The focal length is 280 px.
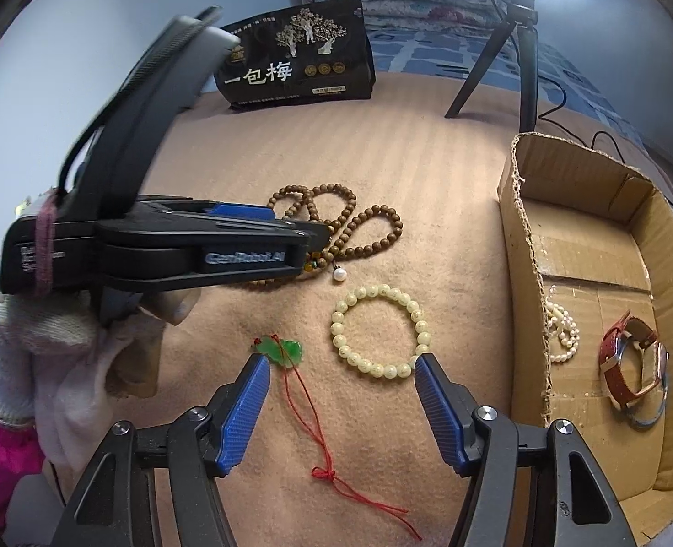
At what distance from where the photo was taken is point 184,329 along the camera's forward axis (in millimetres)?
191

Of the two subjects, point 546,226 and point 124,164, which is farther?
point 546,226

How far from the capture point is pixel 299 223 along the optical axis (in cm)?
16.0

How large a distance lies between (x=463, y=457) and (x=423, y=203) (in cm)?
19.1

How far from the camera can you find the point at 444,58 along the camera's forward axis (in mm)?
460

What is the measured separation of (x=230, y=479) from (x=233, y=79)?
0.478 metres

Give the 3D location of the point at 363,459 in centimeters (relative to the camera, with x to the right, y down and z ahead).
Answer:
(1.4, 10.0, 12.8)

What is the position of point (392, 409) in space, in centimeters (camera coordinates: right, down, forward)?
(3.1, 7.4, 14.0)

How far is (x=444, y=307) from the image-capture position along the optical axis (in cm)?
16.5

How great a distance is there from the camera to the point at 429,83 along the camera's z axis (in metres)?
0.344

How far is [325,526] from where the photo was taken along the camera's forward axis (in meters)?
0.108

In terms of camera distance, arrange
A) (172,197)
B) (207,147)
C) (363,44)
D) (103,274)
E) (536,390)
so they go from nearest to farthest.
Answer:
(103,274), (536,390), (172,197), (363,44), (207,147)

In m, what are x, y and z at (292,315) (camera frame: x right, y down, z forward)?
(-0.029, 0.027, 0.182)

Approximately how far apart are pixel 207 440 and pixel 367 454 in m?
0.098

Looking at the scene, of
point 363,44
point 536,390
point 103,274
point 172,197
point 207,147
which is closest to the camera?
point 103,274

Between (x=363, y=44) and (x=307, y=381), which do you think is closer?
(x=307, y=381)

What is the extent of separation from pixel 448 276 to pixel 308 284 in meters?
0.095

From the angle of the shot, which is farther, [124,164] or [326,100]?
[326,100]

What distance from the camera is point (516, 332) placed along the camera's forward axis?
0.136m

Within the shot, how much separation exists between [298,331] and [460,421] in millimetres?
122

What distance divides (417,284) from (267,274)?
0.348ft

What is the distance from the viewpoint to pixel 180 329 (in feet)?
0.630

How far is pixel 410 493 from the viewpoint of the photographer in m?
0.112
